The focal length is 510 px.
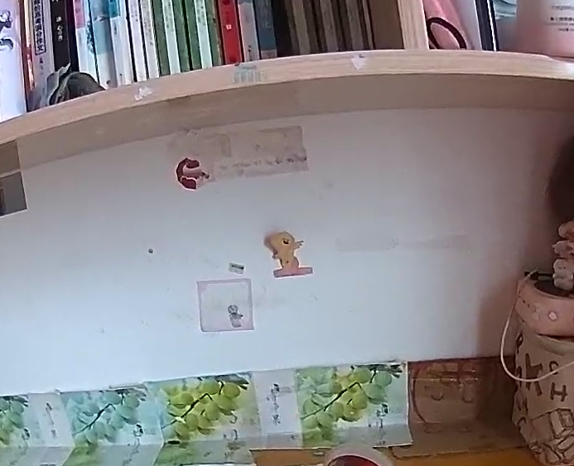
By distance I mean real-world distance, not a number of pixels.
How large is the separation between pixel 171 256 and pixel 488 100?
0.440 meters

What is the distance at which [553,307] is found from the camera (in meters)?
0.548

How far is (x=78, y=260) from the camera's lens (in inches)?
26.69

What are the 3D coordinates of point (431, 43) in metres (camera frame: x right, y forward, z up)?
(0.104, 0.355, 0.147)

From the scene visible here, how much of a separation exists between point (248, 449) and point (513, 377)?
0.384 meters

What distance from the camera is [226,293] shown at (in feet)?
2.214

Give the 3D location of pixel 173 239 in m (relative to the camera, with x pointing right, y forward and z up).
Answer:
(-0.149, 0.669, -0.006)

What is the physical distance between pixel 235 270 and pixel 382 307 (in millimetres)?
200

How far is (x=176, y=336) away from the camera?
68.6 centimetres

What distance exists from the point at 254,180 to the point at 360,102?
19.0cm

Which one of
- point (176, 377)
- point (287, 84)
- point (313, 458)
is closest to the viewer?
point (287, 84)

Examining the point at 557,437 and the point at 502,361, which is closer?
the point at 557,437

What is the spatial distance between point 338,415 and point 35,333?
1.544 feet

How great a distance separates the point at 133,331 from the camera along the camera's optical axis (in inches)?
27.07

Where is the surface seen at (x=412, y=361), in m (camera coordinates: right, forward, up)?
(0.173, 0.674, -0.172)

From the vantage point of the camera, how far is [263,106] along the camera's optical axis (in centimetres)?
48.9

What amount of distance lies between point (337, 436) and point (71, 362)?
0.410 metres

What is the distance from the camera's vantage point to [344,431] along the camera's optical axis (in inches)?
27.08

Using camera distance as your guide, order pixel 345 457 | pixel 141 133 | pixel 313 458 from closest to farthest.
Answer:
pixel 345 457 → pixel 141 133 → pixel 313 458

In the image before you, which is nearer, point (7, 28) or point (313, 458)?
point (7, 28)

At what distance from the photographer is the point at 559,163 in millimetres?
619

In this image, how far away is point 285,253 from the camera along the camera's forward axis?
663 millimetres

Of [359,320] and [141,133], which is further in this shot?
[359,320]
